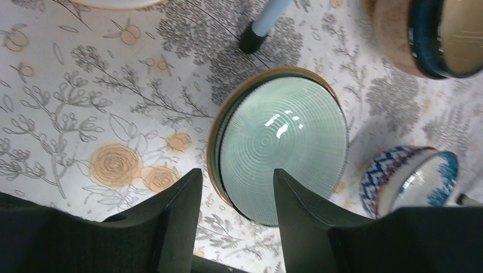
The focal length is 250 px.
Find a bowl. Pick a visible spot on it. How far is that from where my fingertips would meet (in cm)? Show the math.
Where the fingertips would meet: at (239, 170), depth ~ 14.9 cm
Bowl: at (409, 176), depth ~ 24.7 cm
Forward = object depth - fingertip depth = 24.7 - 14.9 = 9.8 cm
Right of the fingertips ~ 17.2 cm
Down from the fingertips ~ 1.9 cm
Straight-line distance = sqrt(forward**2 + right**2 + down**2) = sqrt(9.8**2 + 17.2**2 + 1.9**2) = 19.9 cm
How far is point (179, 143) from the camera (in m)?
0.22
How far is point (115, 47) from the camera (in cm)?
18.0
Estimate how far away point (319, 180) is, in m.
0.21
